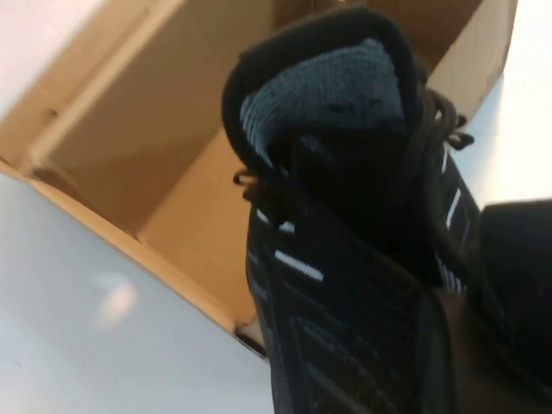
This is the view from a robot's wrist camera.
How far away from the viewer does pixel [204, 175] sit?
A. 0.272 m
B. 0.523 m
B
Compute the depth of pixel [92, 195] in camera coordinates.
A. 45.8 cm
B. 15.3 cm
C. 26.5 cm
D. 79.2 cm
A
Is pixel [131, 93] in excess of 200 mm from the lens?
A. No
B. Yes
B
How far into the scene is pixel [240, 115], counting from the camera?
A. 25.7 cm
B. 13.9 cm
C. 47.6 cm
B
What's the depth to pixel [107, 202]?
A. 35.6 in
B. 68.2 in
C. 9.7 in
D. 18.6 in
D
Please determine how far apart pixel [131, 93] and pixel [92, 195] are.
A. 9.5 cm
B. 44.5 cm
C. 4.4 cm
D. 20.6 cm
A
